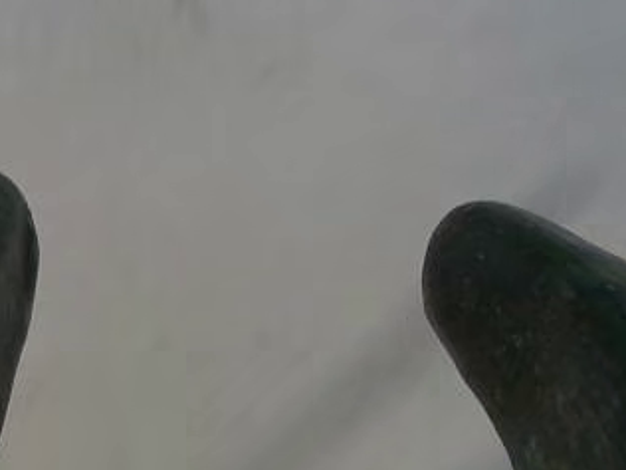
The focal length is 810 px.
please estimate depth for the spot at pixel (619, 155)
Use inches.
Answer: Roughly 10.5 in
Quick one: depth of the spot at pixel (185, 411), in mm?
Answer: Roughly 317 mm
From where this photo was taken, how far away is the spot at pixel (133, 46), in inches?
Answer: Roughly 8.6 in
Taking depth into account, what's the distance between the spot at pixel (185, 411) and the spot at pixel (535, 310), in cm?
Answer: Roughly 24.9 cm
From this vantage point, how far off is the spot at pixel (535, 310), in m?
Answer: Roughly 0.086 m
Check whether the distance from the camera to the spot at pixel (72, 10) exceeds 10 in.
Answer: No
